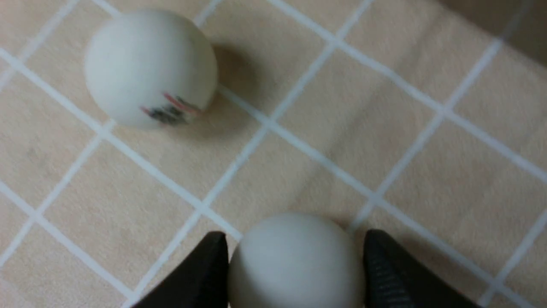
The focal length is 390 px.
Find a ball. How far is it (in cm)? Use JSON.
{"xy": [151, 73], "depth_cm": 11.0}
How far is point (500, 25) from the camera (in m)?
0.139
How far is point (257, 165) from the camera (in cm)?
14.0
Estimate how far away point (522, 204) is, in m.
0.132
